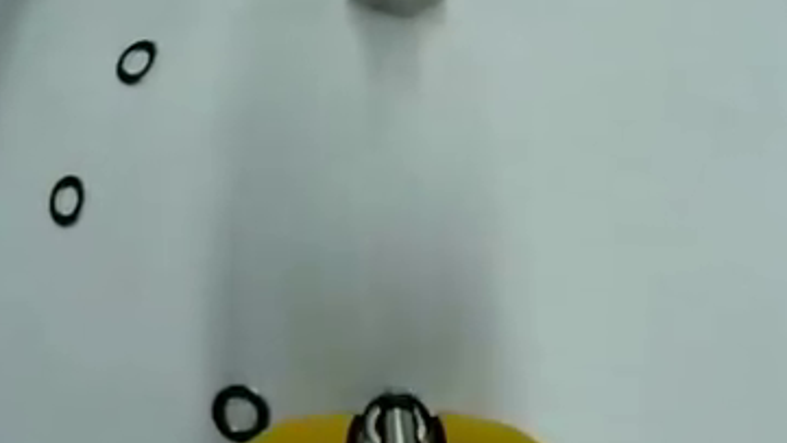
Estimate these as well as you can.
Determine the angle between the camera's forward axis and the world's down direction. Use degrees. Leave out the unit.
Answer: 10
